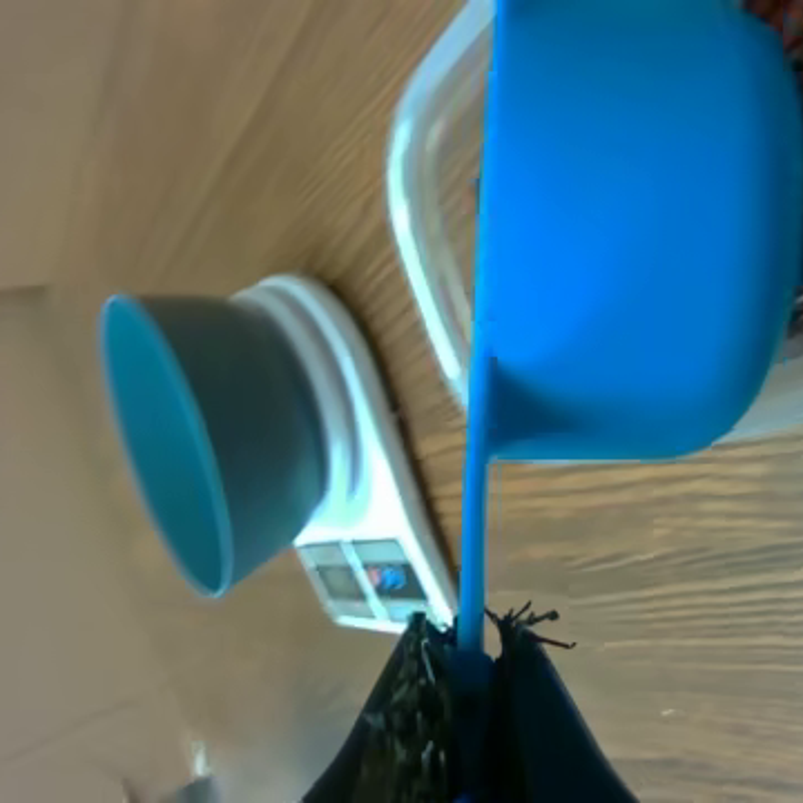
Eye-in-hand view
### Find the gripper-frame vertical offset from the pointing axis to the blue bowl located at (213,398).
0.064 m down

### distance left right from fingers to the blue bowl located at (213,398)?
0.127 m left

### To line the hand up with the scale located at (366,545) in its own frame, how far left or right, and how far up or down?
0.074 m left; 0.180 m down

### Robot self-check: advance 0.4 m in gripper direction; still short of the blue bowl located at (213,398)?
no

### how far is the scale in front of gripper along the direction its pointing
0.273 m

